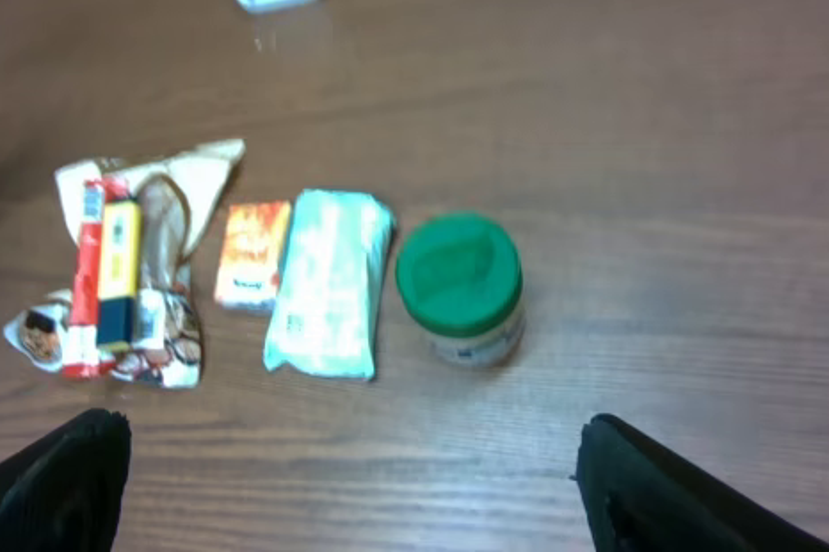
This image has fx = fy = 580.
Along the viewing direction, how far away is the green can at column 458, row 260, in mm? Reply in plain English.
Looking through the camera, the green can at column 458, row 260 is about 303 mm away.

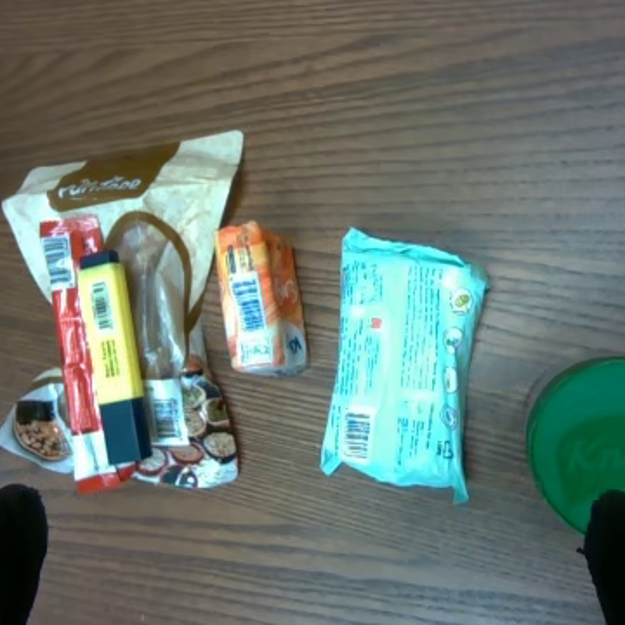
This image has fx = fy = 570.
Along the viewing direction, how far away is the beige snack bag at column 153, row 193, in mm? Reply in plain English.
Looking through the camera, the beige snack bag at column 153, row 193 is about 317 mm away.

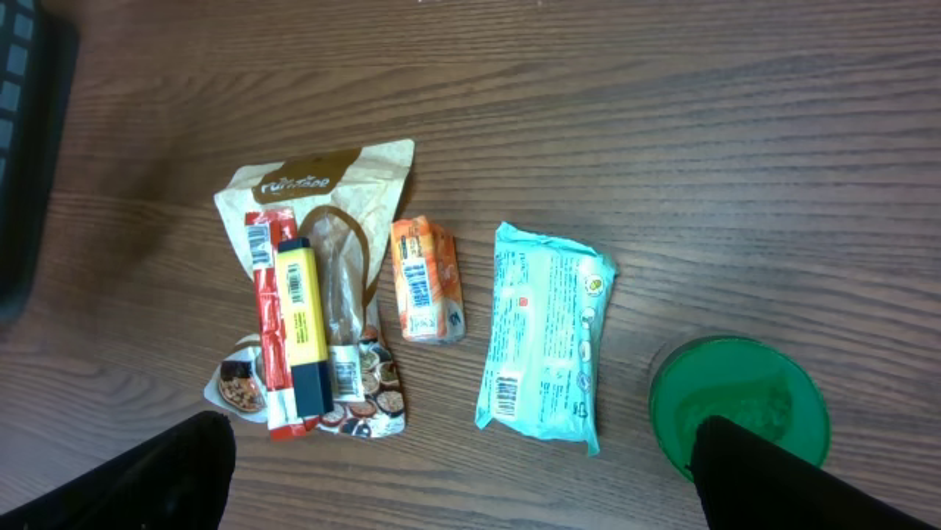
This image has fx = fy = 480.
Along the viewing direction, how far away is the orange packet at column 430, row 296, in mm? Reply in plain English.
Looking through the camera, the orange packet at column 430, row 296 is about 284 mm away.

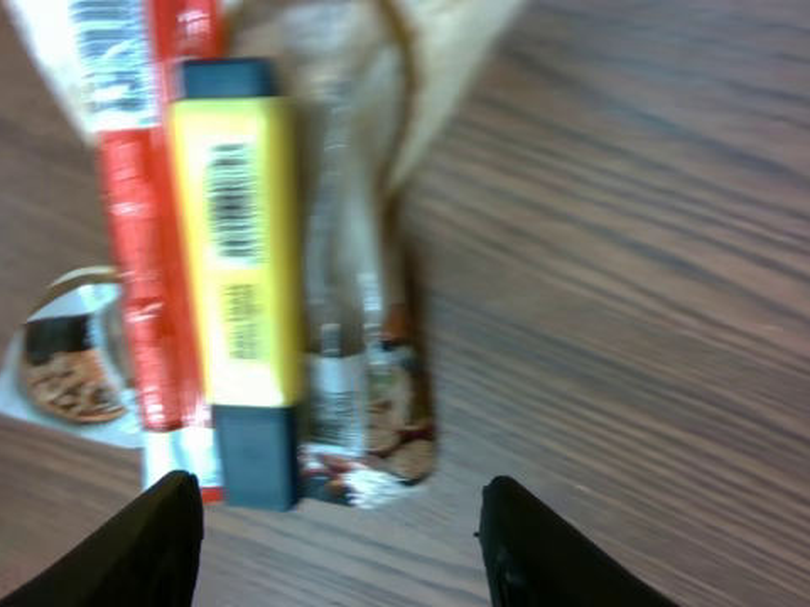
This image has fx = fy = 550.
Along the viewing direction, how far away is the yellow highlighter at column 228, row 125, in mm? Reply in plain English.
Looking through the camera, the yellow highlighter at column 228, row 125 is about 117 mm away.

